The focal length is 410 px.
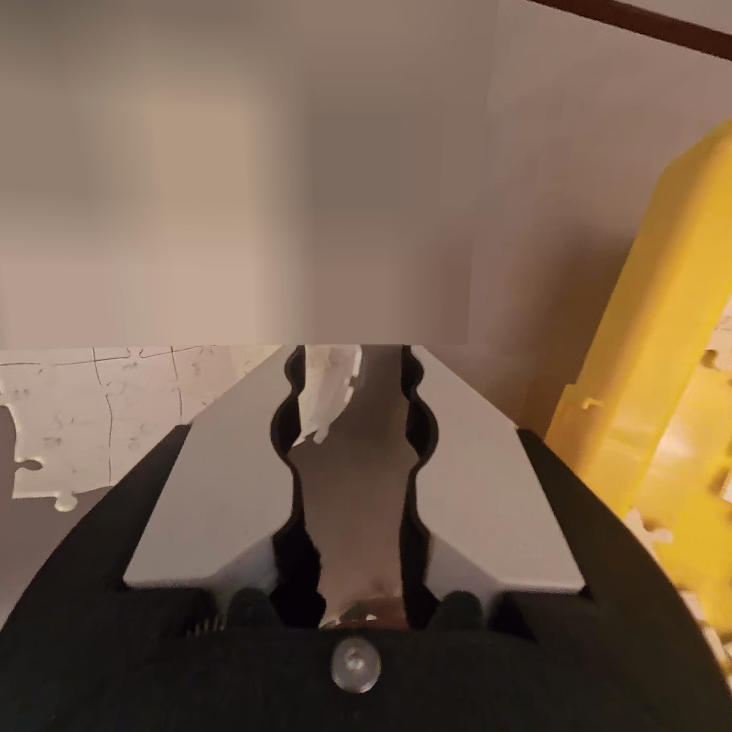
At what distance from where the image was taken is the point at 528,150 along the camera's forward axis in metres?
0.145

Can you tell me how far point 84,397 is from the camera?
127mm

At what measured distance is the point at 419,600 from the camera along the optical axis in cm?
16.9

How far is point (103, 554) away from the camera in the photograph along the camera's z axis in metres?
0.063

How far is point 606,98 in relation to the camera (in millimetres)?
138

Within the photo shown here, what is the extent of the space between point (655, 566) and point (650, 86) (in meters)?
0.144

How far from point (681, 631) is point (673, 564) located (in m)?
0.115

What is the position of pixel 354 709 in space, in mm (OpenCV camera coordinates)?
(-1, 39, 44)

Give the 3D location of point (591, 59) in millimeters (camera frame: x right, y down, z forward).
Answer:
(71, -97, 138)

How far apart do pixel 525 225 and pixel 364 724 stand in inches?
5.81

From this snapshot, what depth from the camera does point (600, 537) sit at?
0.070 metres

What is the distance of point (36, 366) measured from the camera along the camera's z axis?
0.455 ft

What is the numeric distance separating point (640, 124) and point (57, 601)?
0.190m

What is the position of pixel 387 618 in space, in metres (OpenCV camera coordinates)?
(0.009, 0.113, 0.176)

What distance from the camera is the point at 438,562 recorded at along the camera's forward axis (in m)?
0.069

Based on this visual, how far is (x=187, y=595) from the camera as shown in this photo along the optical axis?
0.058m
